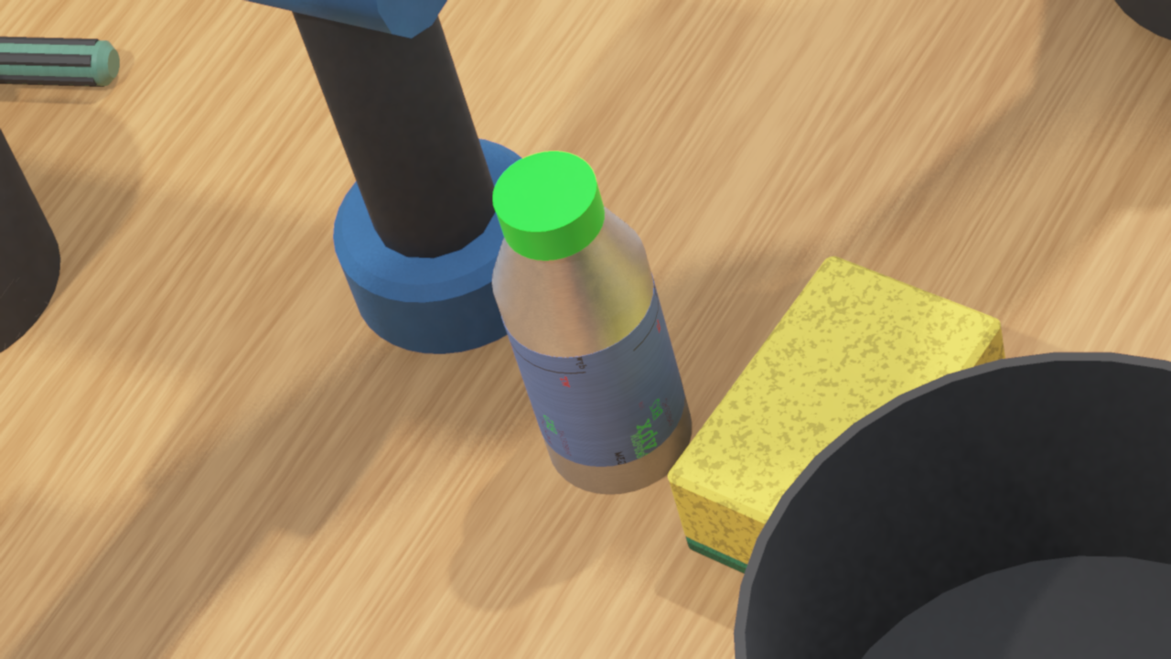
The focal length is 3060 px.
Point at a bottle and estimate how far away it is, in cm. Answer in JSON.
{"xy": [586, 329], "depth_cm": 88.1}
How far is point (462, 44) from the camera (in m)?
1.078
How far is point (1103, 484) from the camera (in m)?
0.865
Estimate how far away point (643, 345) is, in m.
0.900
